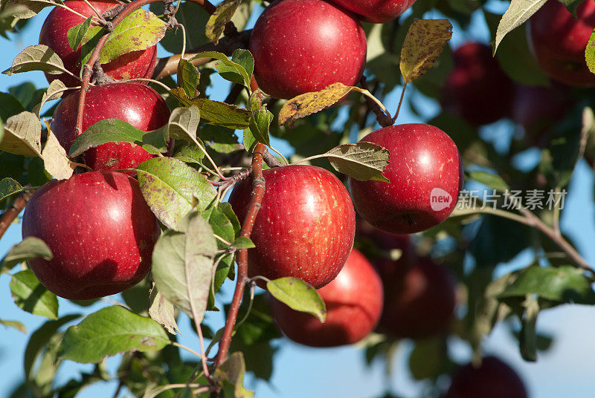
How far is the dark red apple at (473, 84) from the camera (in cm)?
278.3
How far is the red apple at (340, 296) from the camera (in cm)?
201.9
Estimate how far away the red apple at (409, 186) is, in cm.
179.5
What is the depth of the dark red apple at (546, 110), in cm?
254.0
